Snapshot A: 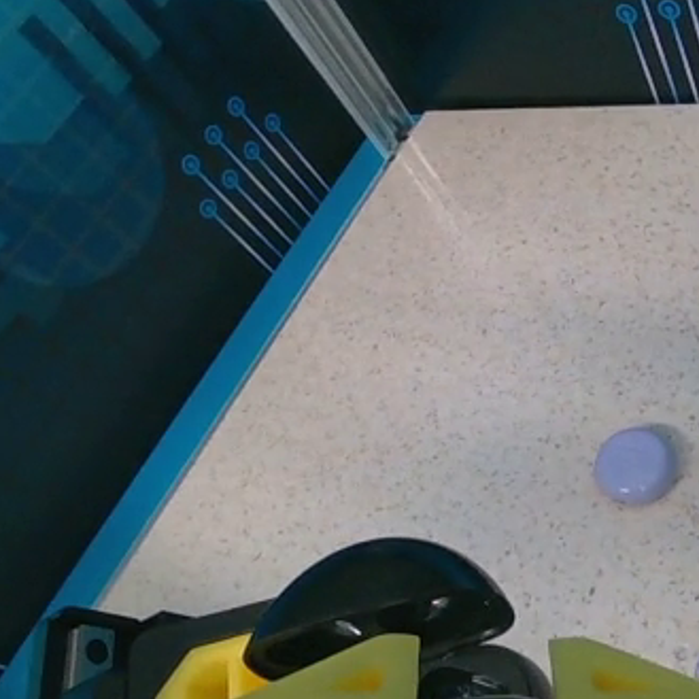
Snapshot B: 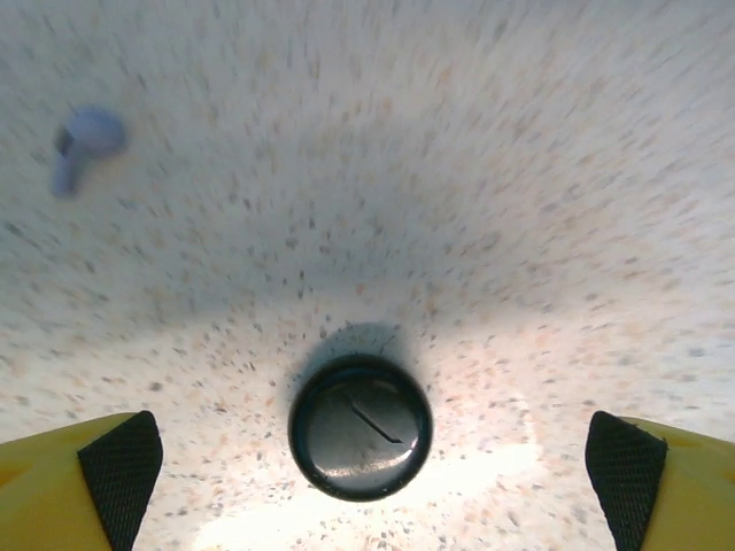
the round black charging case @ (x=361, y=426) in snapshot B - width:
5 centimetres
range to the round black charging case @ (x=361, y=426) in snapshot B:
15 centimetres
